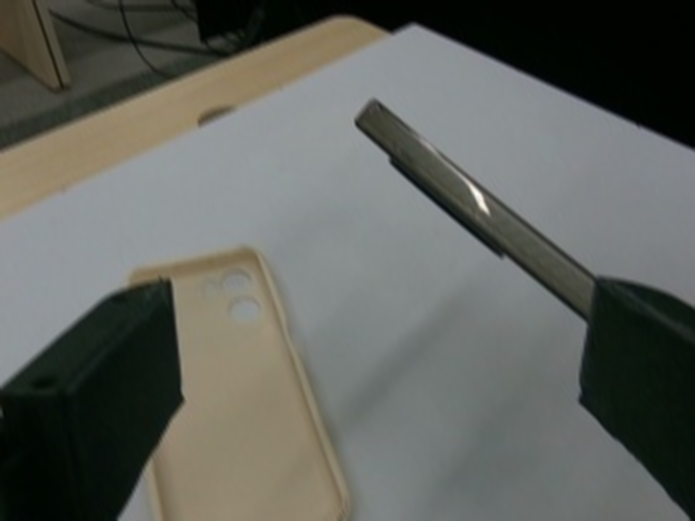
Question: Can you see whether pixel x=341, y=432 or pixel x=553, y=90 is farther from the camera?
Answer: Looks like pixel x=553, y=90.

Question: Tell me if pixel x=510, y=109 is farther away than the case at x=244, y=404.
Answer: yes

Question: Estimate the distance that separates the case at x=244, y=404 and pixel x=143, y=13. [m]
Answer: I'd say 2.088 m.

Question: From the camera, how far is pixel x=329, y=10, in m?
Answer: Pixel x=329, y=10 sits about 1.347 m away.

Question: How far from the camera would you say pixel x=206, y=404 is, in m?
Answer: Looks like 0.257 m.

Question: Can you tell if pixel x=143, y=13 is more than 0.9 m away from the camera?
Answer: yes

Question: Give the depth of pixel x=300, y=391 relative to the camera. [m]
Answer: That's 0.267 m.

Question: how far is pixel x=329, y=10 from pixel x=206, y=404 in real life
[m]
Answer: About 1.300 m, straight-line.

